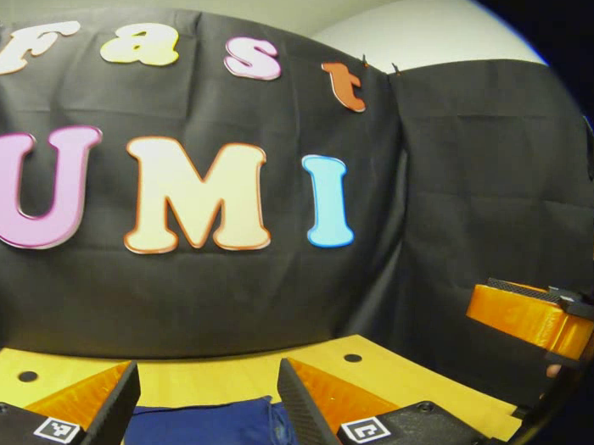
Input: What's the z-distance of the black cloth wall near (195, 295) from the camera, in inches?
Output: Maybe 22.4 in.
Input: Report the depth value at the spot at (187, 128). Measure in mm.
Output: Roughly 601 mm from the viewpoint.
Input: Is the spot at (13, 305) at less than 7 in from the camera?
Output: no
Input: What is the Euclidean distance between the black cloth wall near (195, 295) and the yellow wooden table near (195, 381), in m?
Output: They're about 0.236 m apart.
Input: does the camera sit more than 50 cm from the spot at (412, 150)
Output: yes
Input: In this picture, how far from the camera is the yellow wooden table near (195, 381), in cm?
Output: About 48.8 cm.
